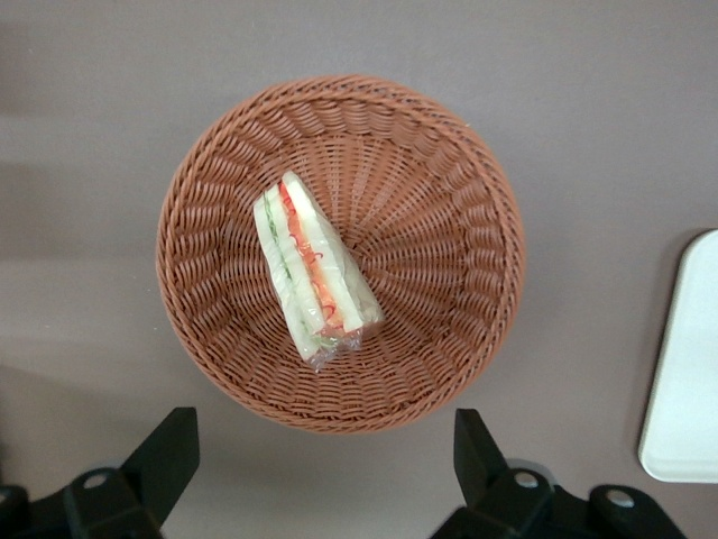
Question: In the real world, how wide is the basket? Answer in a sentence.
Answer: In reality, the basket is 11.3 inches wide.

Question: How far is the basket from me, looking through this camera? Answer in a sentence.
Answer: The distance between the lens and the basket is 14.5 inches.

